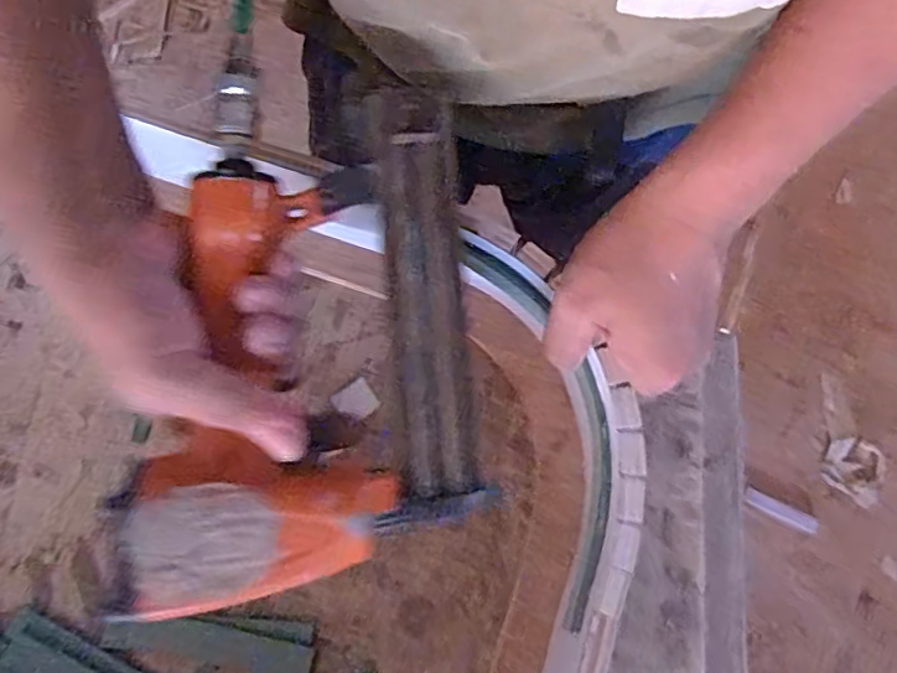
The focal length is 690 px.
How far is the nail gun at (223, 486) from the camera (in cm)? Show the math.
Opposite edges: (369, 90), (369, 557)
Real size ≈ 21.9 cm
Apparent size = 557 - 90 = 467 px
Depth = focal length * real size / apparent size = 690 * 21.9 / 467 = 32.4 cm
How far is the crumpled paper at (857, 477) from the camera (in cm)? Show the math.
Opposite edges: (859, 437), (859, 507)
Real size ≈ 12.5 cm
Apparent size = 507 - 437 = 70 px
Depth = focal length * real size / apparent size = 690 * 12.5 / 70 = 123.2 cm
